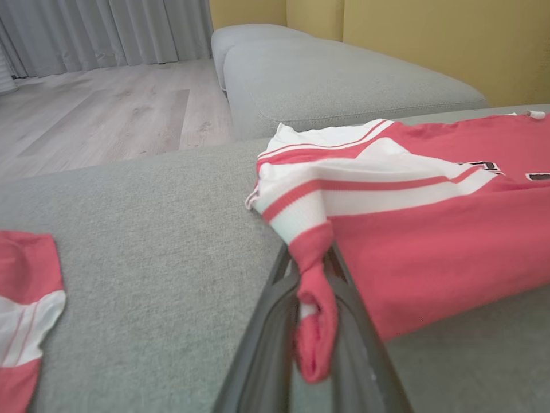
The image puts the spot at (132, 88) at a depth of 2.23 metres.
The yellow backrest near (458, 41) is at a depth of 0.70 metres.
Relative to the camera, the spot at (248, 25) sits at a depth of 2.14 metres.
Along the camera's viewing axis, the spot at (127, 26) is 2.94 metres out.
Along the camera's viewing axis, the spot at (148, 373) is 0.13 metres out.
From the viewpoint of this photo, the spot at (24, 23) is 2.77 metres away.
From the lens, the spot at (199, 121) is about 1.54 metres away.
